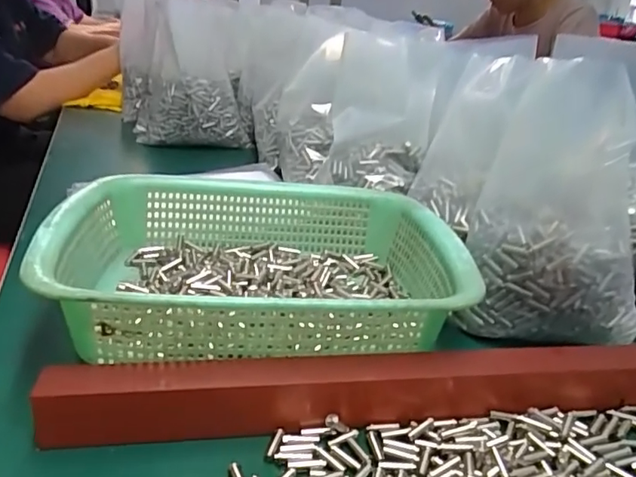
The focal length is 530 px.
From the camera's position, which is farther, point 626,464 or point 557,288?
point 557,288

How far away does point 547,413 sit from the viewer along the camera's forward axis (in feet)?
1.119

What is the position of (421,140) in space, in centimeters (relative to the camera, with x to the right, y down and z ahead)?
(10.7, -10.1, 55.2)

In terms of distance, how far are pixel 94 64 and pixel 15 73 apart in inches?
6.31

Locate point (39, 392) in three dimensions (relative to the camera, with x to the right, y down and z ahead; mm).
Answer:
(-147, 81, 285)

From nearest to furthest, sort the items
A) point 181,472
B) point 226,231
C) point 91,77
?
point 181,472 → point 226,231 → point 91,77

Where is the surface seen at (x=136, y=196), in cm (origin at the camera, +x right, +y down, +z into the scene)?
(-16.2, -3.7, 48.0)

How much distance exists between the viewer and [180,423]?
1.001ft

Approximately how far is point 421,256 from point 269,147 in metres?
0.415

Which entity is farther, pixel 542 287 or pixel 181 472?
pixel 542 287

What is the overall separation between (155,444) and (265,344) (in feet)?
0.277

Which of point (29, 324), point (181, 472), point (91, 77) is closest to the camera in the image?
point (181, 472)

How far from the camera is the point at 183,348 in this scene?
13.26 inches

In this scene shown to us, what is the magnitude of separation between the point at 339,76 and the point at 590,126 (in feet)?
1.165

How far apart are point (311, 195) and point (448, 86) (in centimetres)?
18.5

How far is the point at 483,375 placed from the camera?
0.331m

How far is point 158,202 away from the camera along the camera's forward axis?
1.601ft

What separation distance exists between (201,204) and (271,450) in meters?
0.259

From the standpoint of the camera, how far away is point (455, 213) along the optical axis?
48.2 cm

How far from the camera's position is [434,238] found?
43.8cm

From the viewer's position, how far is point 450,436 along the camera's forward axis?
1.039ft

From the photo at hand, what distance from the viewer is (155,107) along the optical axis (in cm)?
85.3

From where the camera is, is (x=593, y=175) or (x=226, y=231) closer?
(x=593, y=175)
